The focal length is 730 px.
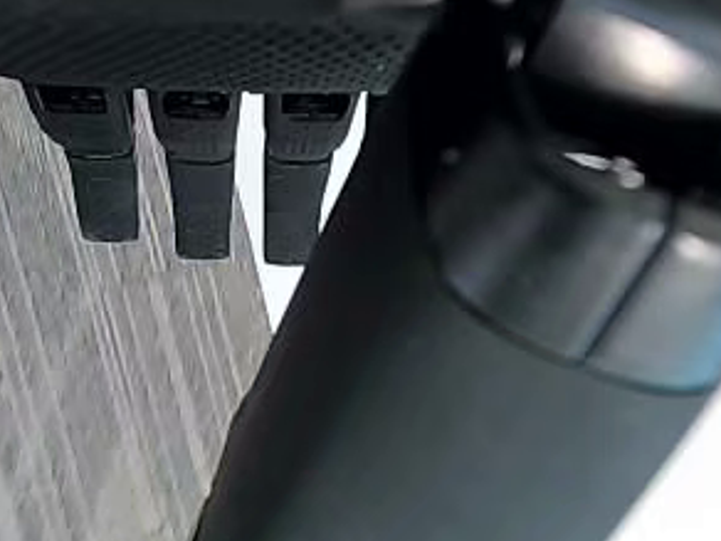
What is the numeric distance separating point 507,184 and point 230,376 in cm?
62.7

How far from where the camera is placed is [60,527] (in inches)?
21.21

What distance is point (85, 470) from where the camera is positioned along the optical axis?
55.7cm

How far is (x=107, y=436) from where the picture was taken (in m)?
0.571

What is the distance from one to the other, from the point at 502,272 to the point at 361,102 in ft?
0.292

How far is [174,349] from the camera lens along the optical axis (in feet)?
2.030

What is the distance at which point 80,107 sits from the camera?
119 millimetres

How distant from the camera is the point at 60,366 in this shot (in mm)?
556

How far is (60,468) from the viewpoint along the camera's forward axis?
545mm

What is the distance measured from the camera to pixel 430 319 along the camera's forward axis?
4.5 cm

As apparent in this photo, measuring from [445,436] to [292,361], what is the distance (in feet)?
0.038

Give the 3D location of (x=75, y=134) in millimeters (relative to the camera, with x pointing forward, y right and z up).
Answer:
(128, -51, 24)

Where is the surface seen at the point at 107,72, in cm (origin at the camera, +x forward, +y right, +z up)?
(8.5, -2.9, 2.3)

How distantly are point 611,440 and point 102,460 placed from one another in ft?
1.900

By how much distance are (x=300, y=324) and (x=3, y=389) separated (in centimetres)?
55.1

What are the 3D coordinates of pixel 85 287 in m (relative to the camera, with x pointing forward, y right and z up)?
(0.580, -0.224, -0.013)

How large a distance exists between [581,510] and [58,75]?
0.238 feet

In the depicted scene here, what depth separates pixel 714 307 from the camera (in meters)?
0.046
